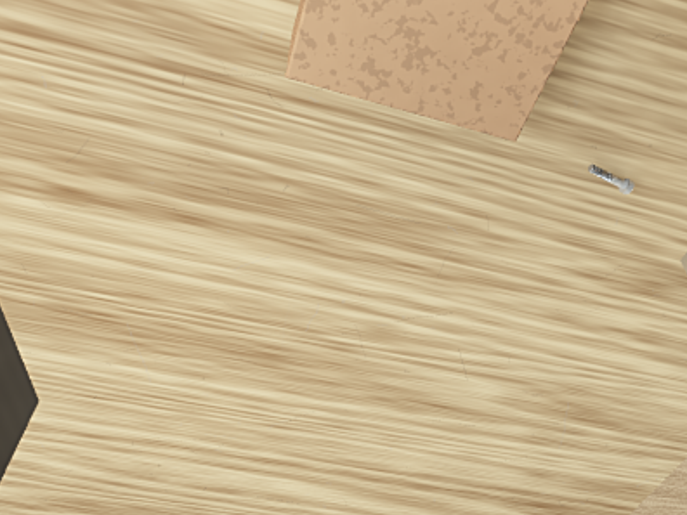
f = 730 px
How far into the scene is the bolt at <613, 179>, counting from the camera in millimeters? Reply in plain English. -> That's 260mm.
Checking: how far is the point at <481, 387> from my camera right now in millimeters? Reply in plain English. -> Roughly 346mm.
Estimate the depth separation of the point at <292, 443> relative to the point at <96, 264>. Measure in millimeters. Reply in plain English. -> 79mm behind.
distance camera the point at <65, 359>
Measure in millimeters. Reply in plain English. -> Close to 335mm.
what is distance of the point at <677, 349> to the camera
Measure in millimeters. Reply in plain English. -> Approximately 327mm.
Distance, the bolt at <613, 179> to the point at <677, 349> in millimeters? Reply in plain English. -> Approximately 112mm.
